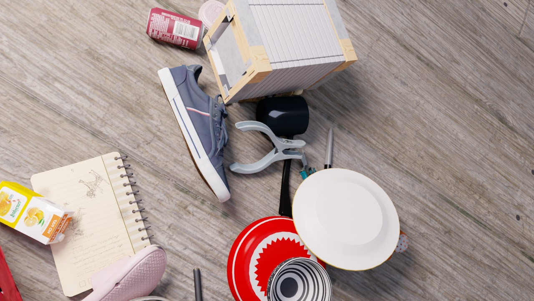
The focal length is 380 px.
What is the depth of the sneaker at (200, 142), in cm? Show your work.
Opposite edges: (174, 67), (228, 199)
Real size across the line of sight ≈ 28.8 cm
Size in the image = sqrt((228 - 174)^2 + (199 - 67)^2) = 143 px
Distance = focal length * real size / size in the image = 380 * 28.8 / 143 = 76.5 cm
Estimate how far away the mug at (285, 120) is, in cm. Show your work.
Opposite edges: (255, 117), (309, 117)
Real size across the line of sight ≈ 11.8 cm
Size in the image = 309 - 255 = 54 px
Distance = focal length * real size / size in the image = 380 * 11.8 / 54 = 83.0 cm
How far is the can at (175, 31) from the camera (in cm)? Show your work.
Opposite edges: (147, 20), (202, 37)
Real size across the line of sight ≈ 12.3 cm
Size in the image = sqrt((202 - 147)^2 + (37 - 20)^2) = 58 px
Distance = focal length * real size / size in the image = 380 * 12.3 / 58 = 80.6 cm
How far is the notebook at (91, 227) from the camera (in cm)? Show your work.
Opposite edges: (55, 168), (90, 289)
Real size across the line of sight ≈ 22.8 cm
Size in the image = sqrt((90 - 55)^2 + (289 - 168)^2) = 126 px
Distance = focal length * real size / size in the image = 380 * 22.8 / 126 = 68.8 cm
